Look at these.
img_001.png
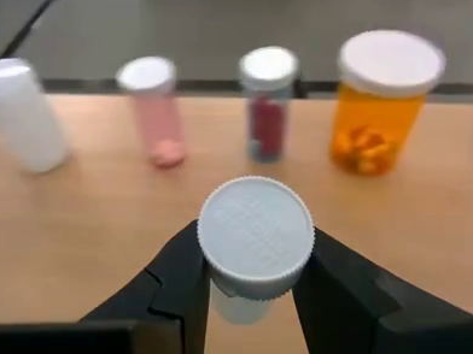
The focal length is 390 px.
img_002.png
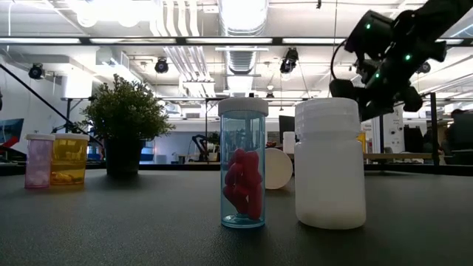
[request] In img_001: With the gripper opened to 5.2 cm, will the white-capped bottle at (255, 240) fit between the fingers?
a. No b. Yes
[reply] b
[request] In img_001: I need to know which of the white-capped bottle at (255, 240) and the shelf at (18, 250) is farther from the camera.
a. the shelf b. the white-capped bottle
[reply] a
